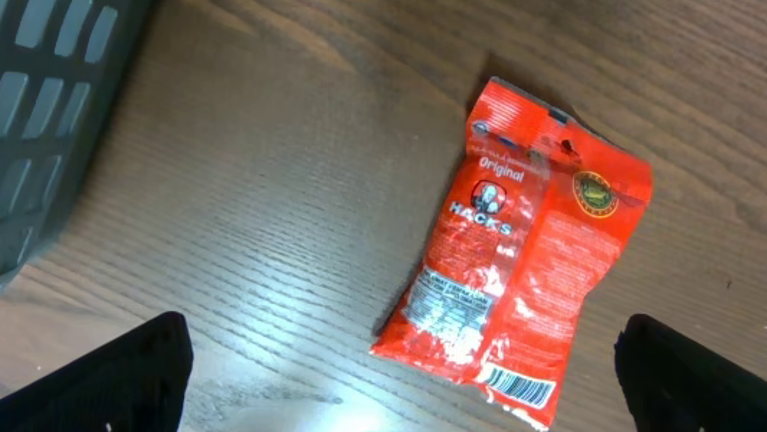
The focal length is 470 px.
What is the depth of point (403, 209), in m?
0.273
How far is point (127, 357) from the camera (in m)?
0.078
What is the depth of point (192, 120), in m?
0.266
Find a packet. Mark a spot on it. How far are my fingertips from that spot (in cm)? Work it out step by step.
Where the fingertips would meet: pixel (395, 340), depth ≈ 9.5 cm
Packet: pixel (546, 203), depth ≈ 24.3 cm
Ahead = object depth − fingertip depth = 24.3 − 9.5 = 14.8 cm
Right of the fingertips ≈ 7.7 cm
Down from the fingertips ≈ -1.9 cm
Total distance = √(ahead² + right² + down²) = √(14.8² + 7.7² + (-1.9)²) = 16.8 cm
